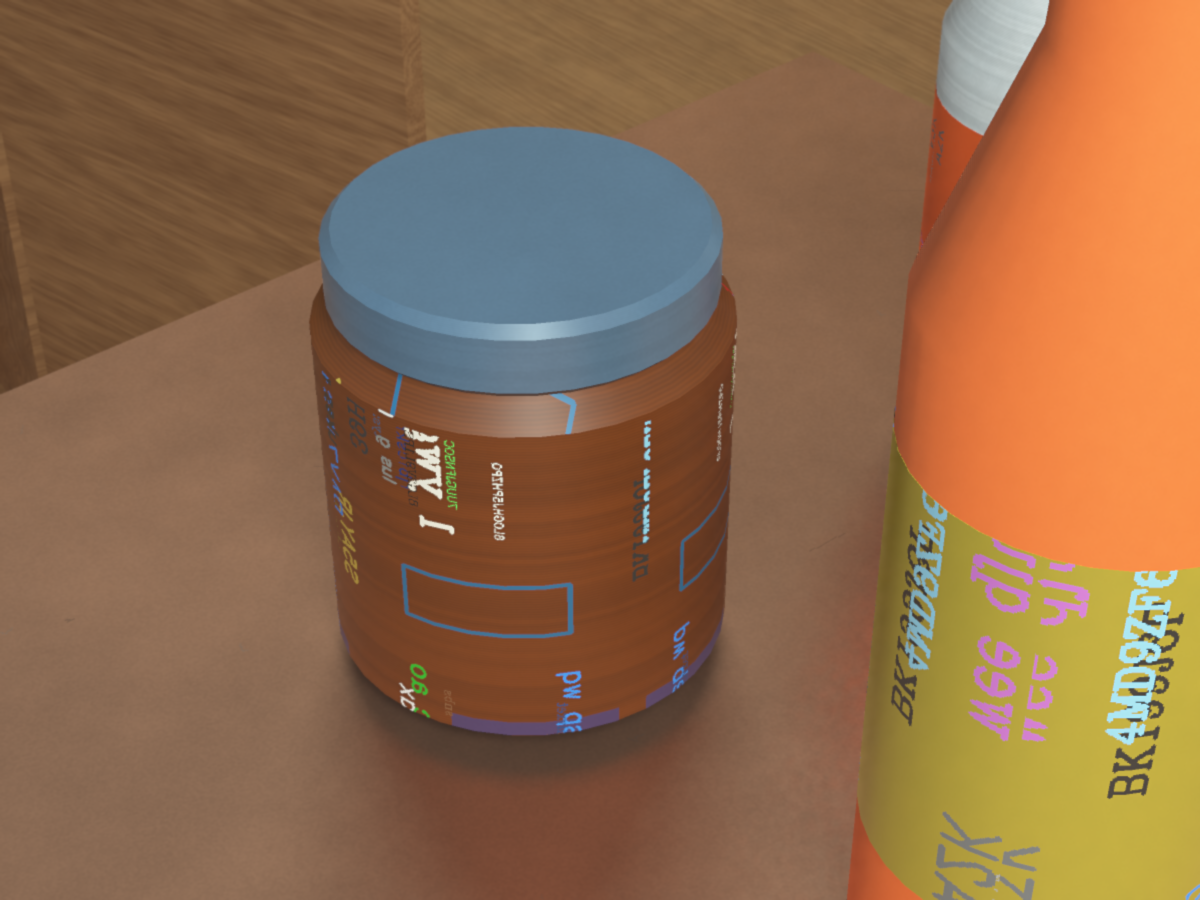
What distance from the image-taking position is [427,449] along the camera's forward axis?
377 mm

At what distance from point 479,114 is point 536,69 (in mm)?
132

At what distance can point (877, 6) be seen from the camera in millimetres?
2762

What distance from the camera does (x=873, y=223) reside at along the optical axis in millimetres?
579

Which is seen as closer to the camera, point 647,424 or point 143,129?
point 647,424

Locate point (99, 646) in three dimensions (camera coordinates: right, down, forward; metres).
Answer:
(-0.103, 0.041, 0.444)

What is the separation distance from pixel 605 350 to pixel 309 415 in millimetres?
157

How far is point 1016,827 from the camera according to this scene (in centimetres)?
31.7

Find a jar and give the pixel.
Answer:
(526,426)

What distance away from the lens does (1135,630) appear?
0.291m

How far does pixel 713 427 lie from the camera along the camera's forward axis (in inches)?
15.61

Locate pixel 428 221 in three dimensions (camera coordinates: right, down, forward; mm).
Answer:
(-31, -42, 391)

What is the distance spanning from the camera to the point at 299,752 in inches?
16.51

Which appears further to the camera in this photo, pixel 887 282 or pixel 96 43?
pixel 96 43

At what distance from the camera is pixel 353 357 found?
38.5cm

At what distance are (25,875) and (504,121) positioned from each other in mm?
2172

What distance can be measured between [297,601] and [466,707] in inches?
2.37

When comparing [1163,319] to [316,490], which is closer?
[1163,319]
